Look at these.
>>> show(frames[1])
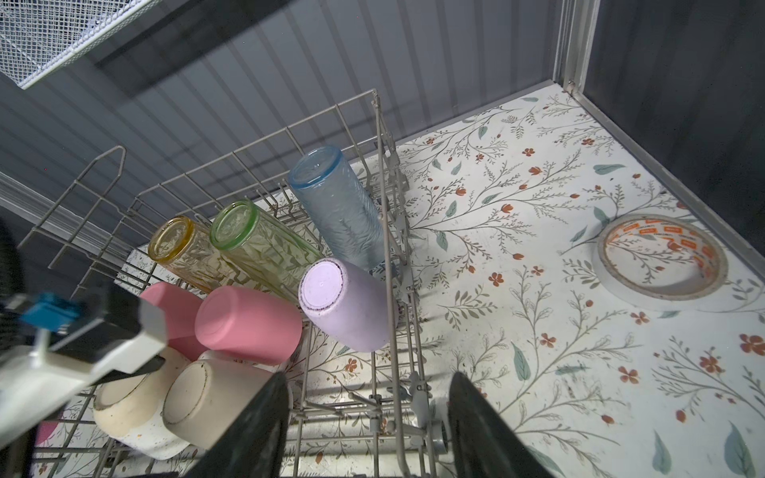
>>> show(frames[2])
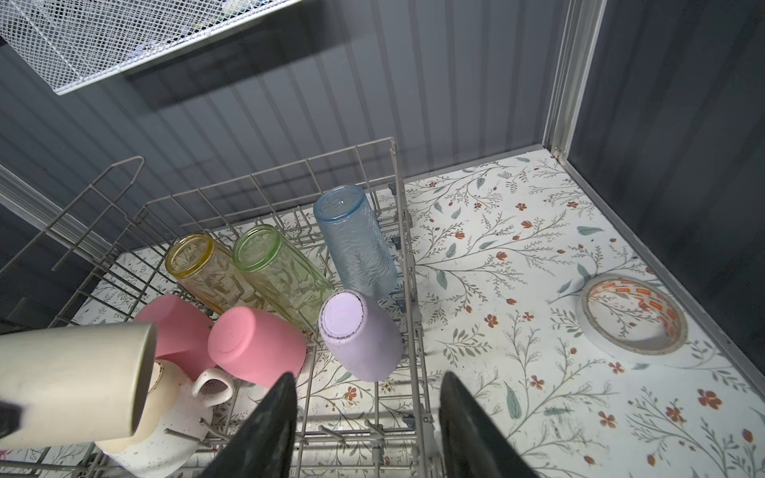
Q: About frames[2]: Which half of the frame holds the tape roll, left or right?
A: Right
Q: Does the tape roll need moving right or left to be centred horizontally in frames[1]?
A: Left
